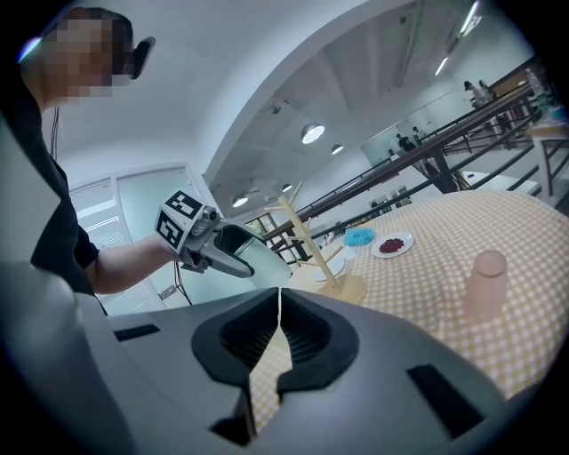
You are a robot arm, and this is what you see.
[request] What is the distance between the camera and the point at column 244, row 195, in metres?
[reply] approximately 4.436 m
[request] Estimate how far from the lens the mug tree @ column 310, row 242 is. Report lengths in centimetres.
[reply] approximately 35.3 cm
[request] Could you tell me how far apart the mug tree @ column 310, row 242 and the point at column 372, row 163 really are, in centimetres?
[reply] approximately 698.9 cm
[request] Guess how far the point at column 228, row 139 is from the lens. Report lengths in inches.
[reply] approximately 52.5 in
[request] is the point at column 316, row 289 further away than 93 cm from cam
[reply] nope
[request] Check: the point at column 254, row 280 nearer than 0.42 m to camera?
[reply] yep
